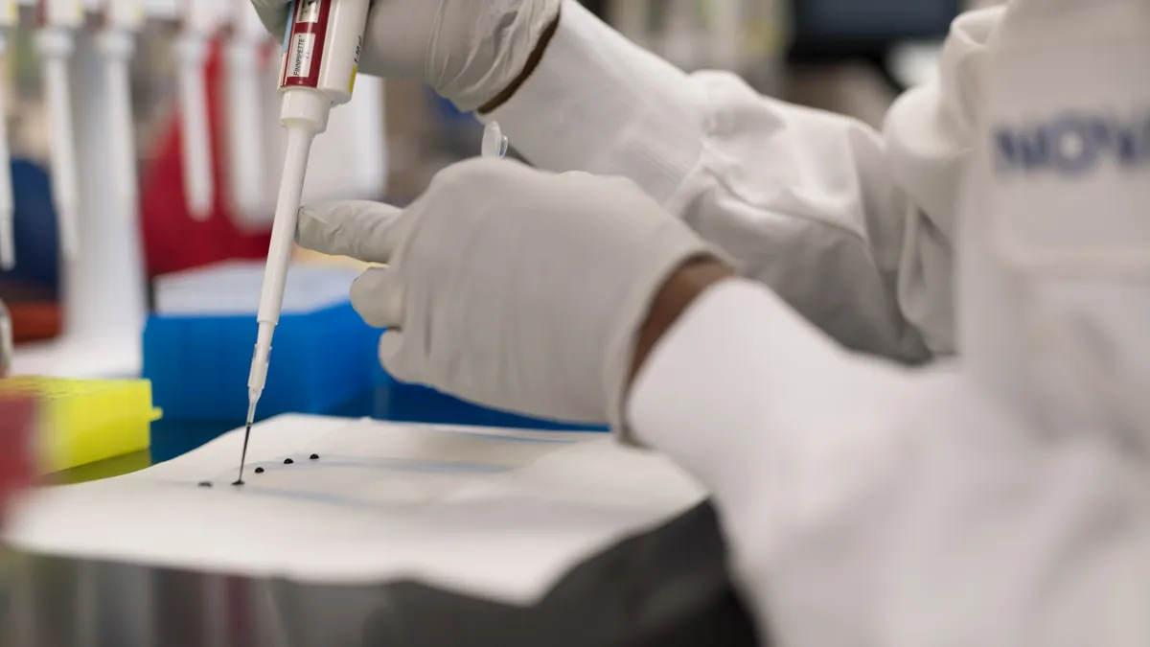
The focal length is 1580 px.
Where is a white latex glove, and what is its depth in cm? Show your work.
Position in the image: (512, 284)
Edge pixels: (298, 239), (712, 252)
Size in the image = √((712 − 298)² + (252 − 239)²) = 414 px
Real size ≈ 17.0 cm
Depth = focal length × real size ÷ size in the image = 1580 × 17.0 ÷ 414 = 64.9 cm
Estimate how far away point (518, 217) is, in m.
0.645
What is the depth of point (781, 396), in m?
0.583
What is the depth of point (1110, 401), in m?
0.553
